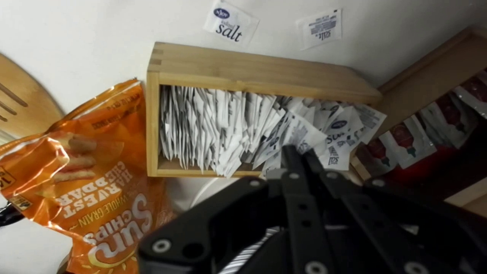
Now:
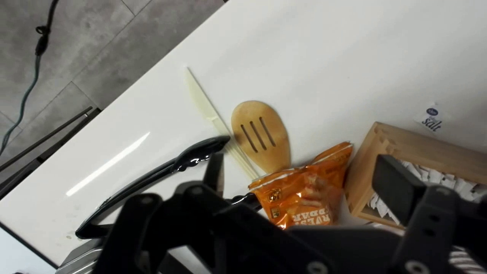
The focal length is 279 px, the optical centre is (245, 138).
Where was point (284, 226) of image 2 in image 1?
[45, 218]
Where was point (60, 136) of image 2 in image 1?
out of view
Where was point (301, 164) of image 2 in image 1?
hidden
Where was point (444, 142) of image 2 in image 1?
[254, 54]
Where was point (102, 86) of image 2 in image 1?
out of view
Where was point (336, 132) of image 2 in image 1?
[111, 68]
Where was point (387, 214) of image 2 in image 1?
[189, 161]
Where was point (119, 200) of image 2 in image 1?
out of view
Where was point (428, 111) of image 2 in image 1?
[216, 13]
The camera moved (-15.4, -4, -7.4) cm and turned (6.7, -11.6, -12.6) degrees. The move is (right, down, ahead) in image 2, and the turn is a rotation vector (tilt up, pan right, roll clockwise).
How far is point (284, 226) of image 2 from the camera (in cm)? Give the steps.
In image 1: (45, 218)
Lens distortion: small
Corrected for the turn = (45, 218) rotated by (-6.7, 11.6, 12.6) degrees = (102, 206)
Parallax in x = 102 - 284 = -182 px
Pixels from centre = 102 - 245 = -143 px
Depth = (focal length × move right - pixels from centre × move ahead) / parallax = (279 × (-15.4) - (-143) × (-7.4)) / (-182) = (-4296.6 - 1058.2) / (-182) = -5354.8 / (-182) = 29.4 cm
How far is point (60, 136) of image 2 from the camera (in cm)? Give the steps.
In image 1: out of view, so can't triangulate
Estimated depth ≈ 118.5 cm
